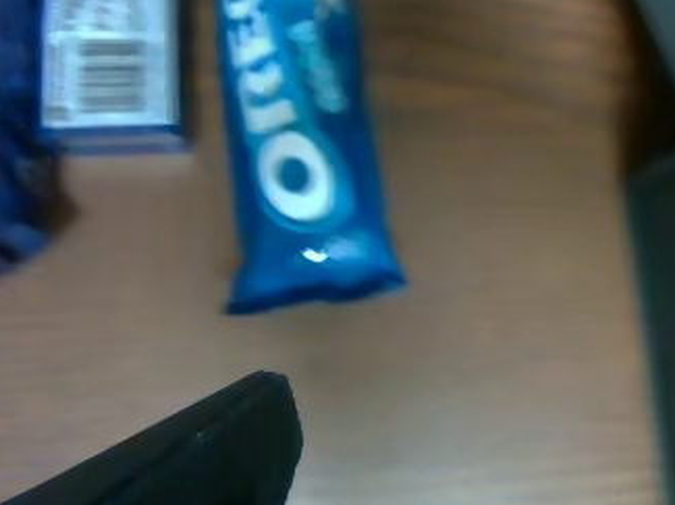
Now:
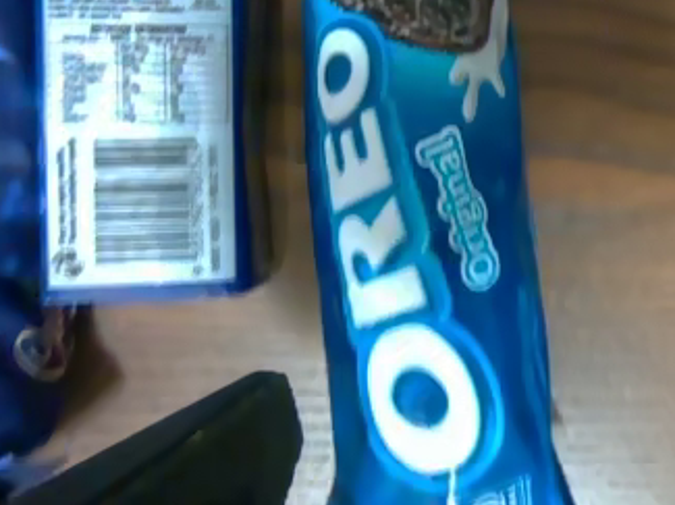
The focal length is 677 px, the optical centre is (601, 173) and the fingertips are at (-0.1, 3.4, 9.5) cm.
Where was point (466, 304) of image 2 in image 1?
[324, 121]
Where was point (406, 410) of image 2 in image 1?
[284, 183]
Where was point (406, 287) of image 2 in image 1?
[283, 110]
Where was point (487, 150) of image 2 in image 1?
[335, 39]
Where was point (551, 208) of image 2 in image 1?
[384, 104]
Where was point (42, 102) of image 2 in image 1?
[44, 17]
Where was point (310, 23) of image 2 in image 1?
out of view
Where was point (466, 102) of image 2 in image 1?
[316, 8]
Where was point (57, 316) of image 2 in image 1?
[45, 157]
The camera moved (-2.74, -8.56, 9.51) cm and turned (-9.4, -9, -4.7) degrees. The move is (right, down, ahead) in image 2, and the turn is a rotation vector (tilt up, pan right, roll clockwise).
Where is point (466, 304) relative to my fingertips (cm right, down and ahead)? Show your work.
In image 1: (324, 121)
Lens distortion: small
Without the rotation = (324, 121) rotated by (9.4, 9, 4.7) degrees = (445, -6)
Parallax in y = -6 − 304 = -310 px
Pixels from centre = -6 − 173 = -179 px
Depth = (focal length × move down − pixels from centre × move ahead) ÷ parallax = (677 × (-8.56) − (-179) × 9.51) ÷ (-310) = (-5795.12 − (-1702.29)) ÷ (-310) = -4092.83 ÷ (-310) = 13.2 cm
Right of the camera = (x − centre x) × depth ÷ focal length = (466 − 601) × 13.2 ÷ 677 = -2.6 cm
Down from the camera = (y − centre y) × depth ÷ focal length = (304 − 173) × 13.2 ÷ 677 = 2.6 cm
From the fingertips = (right, down, depth) − fingertips = (-2.6, 2.6, 13.2) − (-0.1, 3.4, 9.5) = (-2.5, -0.8, 3.7) cm
Between the fingers? no
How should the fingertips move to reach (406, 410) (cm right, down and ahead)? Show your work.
In image 1: (284, 183)
Lens distortion: small
Without the rotation = (284, 183) rotated by (9.4, 9, 4.7) degrees = (407, 53)
Parallax in y = 53 − 410 = -357 px
Pixels from centre = 53 − 173 = -120 px
Depth = (focal length × move down − pixels from centre × move ahead) ÷ parallax = (677 × (-8.56) − (-120) × 9.51) ÷ (-357) = (-5795.12 − (-1141.2)) ÷ (-357) = -4653.92 ÷ (-357) = 13.0 cm
Right of the camera = (x − centre x) × depth ÷ focal length = (406 − 601) × 13.0 ÷ 677 = -3.7 cm
Down from the camera = (y − centre y) × depth ÷ focal length = (410 − 173) × 13.0 ÷ 677 = 4.6 cm
From the fingertips = (right, down, depth) − fingertips = (-3.7, 4.6, 13.0) − (-0.1, 3.4, 9.5) = (-3.6, 1.2, 3.5) cm
Between the fingers? no
